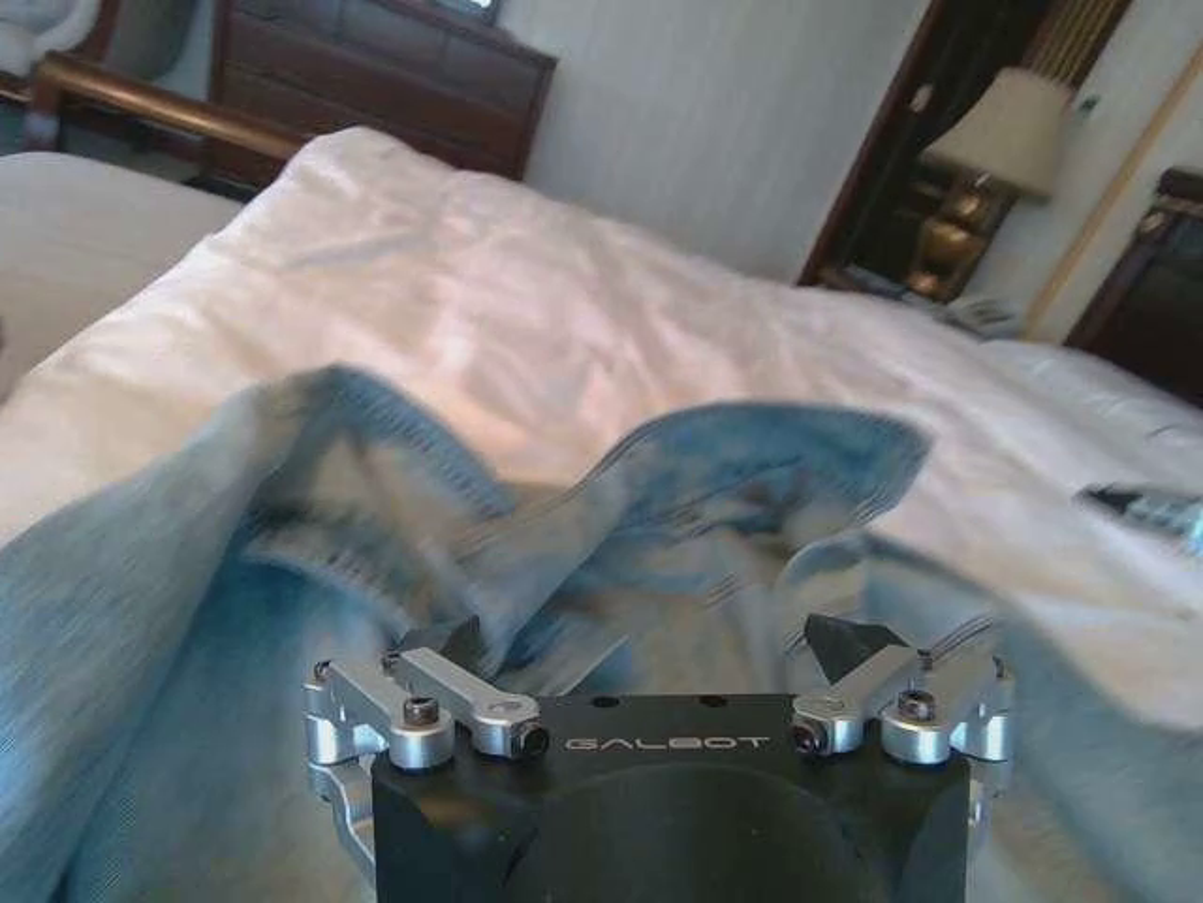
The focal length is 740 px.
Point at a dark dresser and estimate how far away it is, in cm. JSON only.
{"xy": [410, 70], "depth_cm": 268.6}
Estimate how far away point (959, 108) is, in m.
3.372
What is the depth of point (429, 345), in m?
0.653
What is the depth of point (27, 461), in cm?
34.5
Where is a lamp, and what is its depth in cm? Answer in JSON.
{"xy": [1004, 142], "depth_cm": 227.0}
